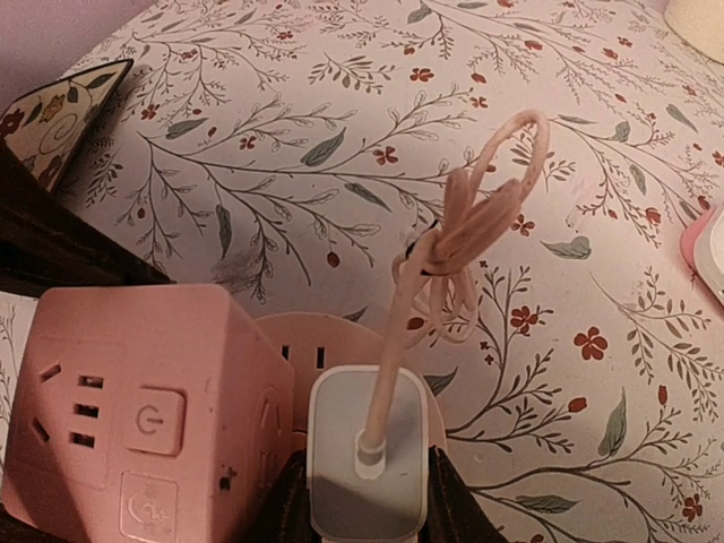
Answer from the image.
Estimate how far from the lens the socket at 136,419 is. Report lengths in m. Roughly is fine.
It's 0.06 m away.
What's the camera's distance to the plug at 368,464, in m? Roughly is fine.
Looks like 0.08 m.
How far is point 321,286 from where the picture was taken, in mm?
Around 179 mm.
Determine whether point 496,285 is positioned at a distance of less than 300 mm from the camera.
yes
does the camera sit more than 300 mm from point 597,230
no
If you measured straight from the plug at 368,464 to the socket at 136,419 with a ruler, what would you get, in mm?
They're about 48 mm apart.
